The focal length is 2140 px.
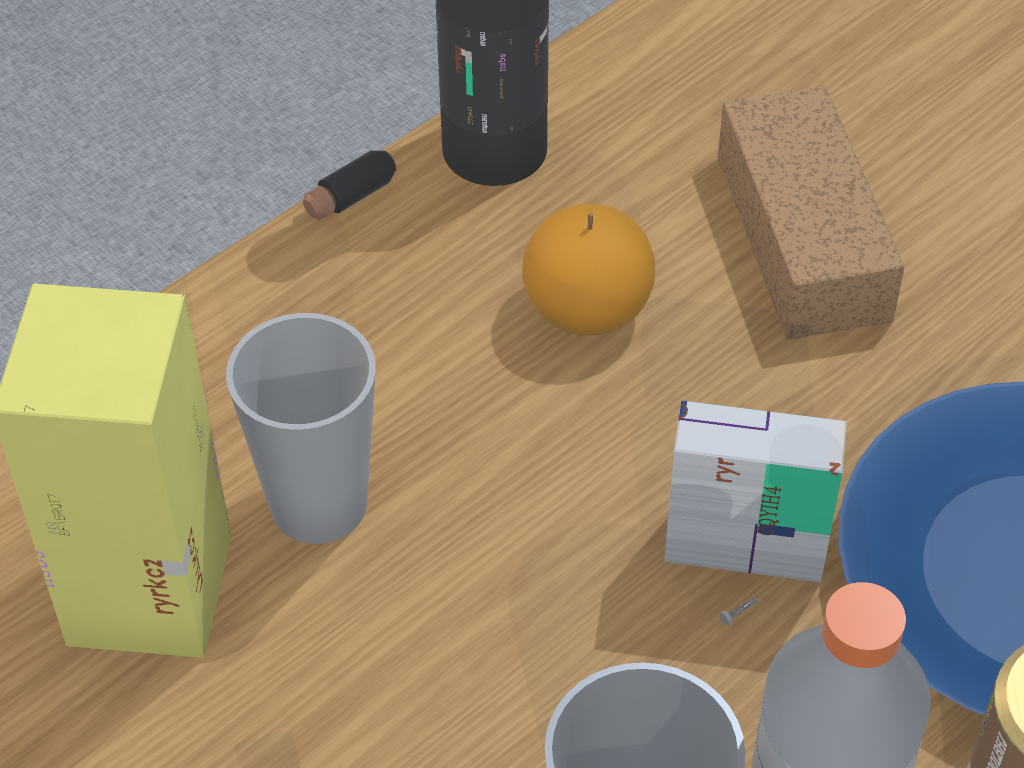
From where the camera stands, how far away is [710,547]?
103.0 centimetres

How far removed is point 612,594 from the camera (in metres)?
1.035

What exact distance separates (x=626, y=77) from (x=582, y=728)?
0.481 m

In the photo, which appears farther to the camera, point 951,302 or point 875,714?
point 951,302

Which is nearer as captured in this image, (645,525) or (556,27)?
(645,525)

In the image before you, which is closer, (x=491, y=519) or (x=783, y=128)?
(x=491, y=519)

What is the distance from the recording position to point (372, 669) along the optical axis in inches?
39.78

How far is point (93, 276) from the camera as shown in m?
2.274

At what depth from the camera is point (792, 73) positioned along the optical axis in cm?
125.9

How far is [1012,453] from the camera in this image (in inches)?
42.36

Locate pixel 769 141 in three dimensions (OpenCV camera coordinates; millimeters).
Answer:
(140, -131, 1161)

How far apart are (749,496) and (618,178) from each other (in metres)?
0.277

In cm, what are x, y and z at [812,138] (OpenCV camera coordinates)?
(16.3, -13.3, 116.2)

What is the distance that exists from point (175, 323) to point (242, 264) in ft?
0.881

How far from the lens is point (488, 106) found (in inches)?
45.51

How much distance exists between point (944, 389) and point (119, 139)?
4.839 ft

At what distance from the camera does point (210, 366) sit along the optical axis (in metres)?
1.125
